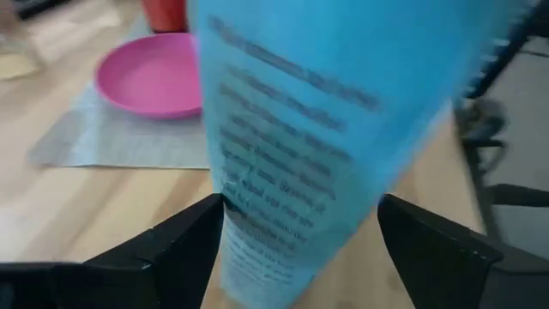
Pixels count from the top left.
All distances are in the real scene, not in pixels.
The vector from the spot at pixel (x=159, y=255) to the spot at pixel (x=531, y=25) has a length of 0.852 m.
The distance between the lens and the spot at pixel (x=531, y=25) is 0.602 m.
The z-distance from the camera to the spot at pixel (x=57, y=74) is 0.390 m.
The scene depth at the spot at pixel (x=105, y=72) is 0.367 m.
